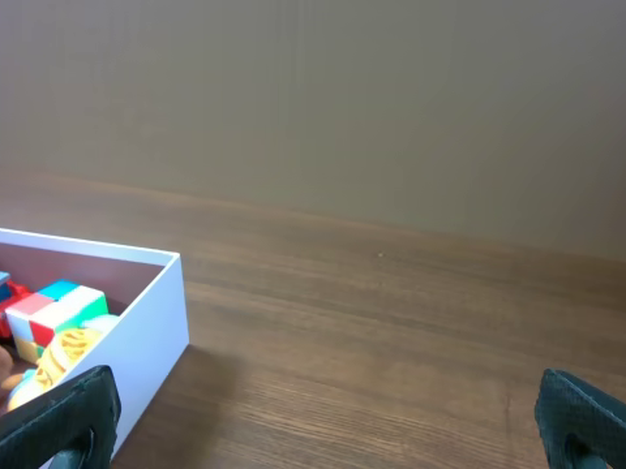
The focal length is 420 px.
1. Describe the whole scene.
A brown wood-grain surface stretches back to a plain greyish-brown wall. At the left edge, a partly visible open white box holds a multicoloured cube, something yellow and other colourful items. Dark gripper fingertips show at the lower left and lower right, and the rest of the surface is mostly bare.
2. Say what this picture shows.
A white box holding colourful items sits at the left of a brown wooden surface, with a plain wall behind it.
3. What is the direct line distance between the plain brown wall @ (440, 104) and the container @ (146, 331)? Round it.
44 cm.
4. Check whether the point at (107, 207) lies at a greater depth than the plain brown wall @ (440, 104).
Yes.
5. When you look at this photo, can you tell me which of the two, the container @ (146, 331) or the point at (9, 347), is positioned farther away from the camera that took it?
The point at (9, 347).
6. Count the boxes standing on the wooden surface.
There is one box.
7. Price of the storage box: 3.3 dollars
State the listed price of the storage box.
The storage box is listed at 3.3 dollars.
